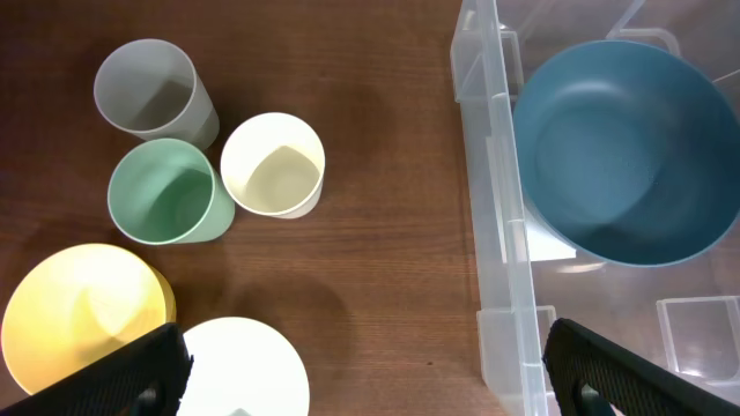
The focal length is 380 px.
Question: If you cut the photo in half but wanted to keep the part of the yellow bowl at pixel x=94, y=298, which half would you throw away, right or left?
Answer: right

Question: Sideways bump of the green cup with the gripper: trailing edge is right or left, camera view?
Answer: right

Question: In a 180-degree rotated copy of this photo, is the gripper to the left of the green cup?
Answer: yes

